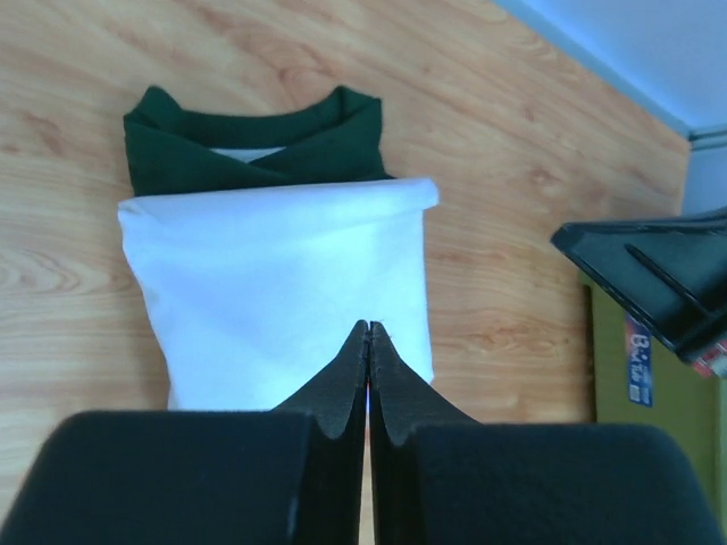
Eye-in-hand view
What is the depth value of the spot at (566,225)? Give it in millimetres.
about 230 millimetres
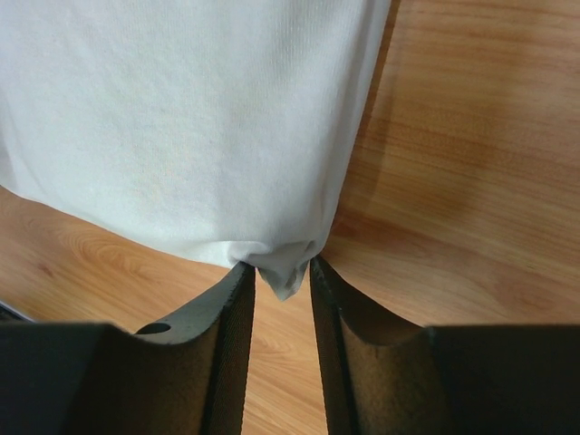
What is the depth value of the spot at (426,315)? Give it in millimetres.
about 139 millimetres
